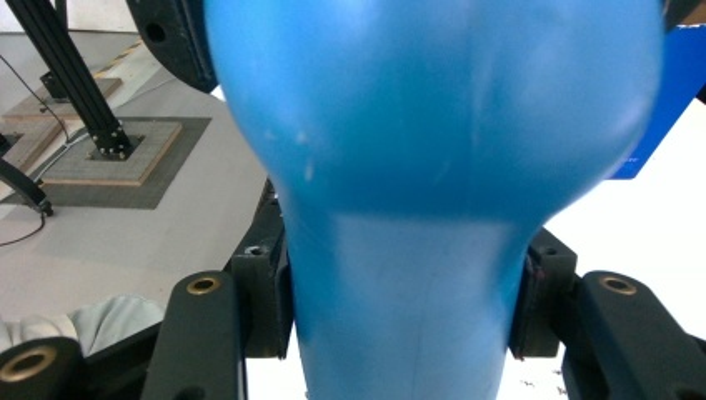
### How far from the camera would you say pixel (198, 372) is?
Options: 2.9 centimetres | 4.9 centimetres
4.9 centimetres

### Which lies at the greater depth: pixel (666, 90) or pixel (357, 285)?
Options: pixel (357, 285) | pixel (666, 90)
pixel (666, 90)

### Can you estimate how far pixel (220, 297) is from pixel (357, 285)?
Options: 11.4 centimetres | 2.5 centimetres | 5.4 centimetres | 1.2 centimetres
2.5 centimetres

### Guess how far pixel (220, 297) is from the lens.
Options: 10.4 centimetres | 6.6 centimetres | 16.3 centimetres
6.6 centimetres

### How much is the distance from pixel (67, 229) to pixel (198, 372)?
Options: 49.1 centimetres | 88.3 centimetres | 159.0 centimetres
159.0 centimetres

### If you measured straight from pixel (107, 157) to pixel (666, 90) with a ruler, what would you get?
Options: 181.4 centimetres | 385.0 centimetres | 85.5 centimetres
181.4 centimetres

